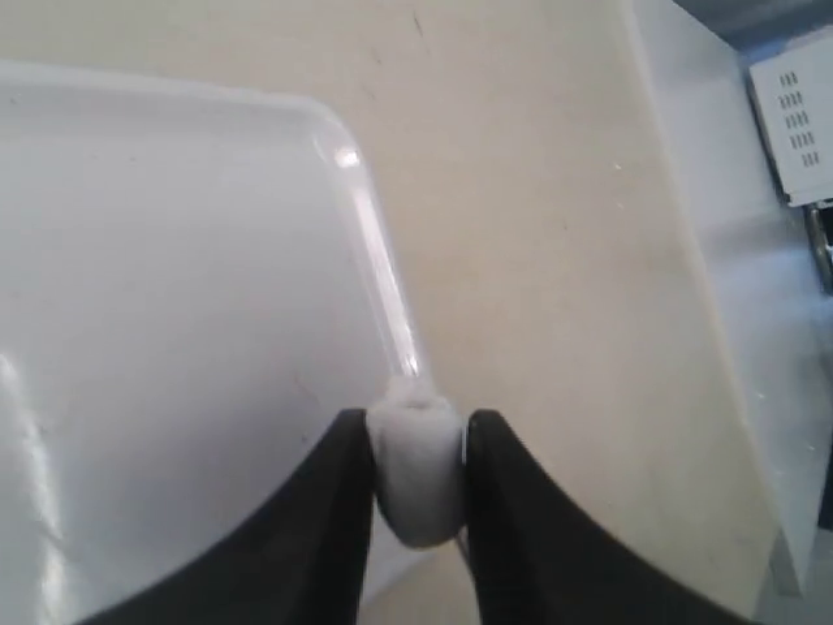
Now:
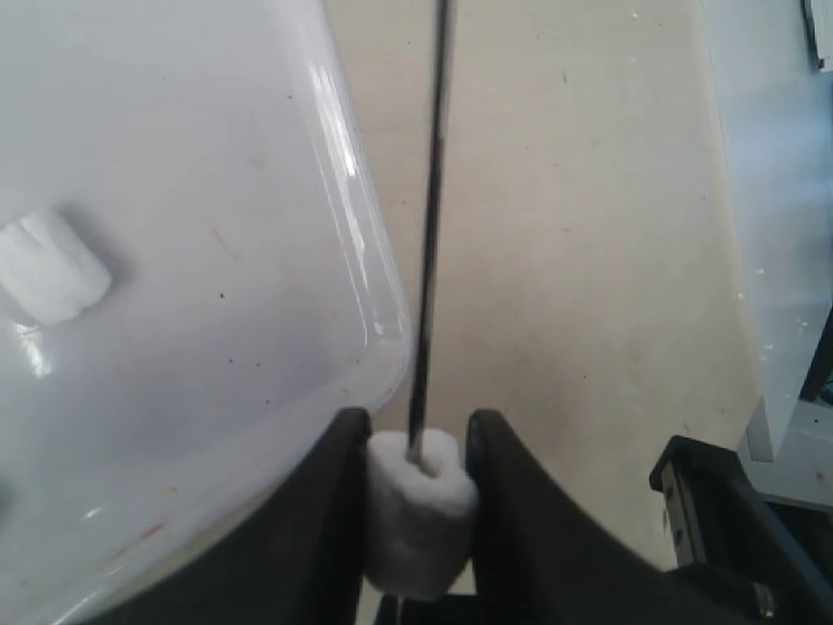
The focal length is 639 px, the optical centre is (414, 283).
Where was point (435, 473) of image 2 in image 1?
moved
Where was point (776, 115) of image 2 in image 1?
[753, 246]
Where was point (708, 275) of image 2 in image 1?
[712, 402]
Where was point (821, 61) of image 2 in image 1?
[788, 196]
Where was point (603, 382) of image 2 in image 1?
[628, 516]
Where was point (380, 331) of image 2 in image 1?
hidden
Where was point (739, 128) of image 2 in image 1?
[721, 261]
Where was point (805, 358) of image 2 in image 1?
[815, 480]
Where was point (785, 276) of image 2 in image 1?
[784, 398]
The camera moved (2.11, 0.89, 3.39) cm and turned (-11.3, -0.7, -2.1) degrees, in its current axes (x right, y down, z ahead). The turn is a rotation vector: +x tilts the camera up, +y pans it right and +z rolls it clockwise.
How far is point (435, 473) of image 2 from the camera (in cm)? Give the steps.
Same point in image 1: it moved, so can't triangulate
Depth by eye ≈ 10.4 cm
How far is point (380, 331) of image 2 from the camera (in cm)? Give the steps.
Same point in image 1: hidden, so can't triangulate
Depth by eye ≈ 26.0 cm
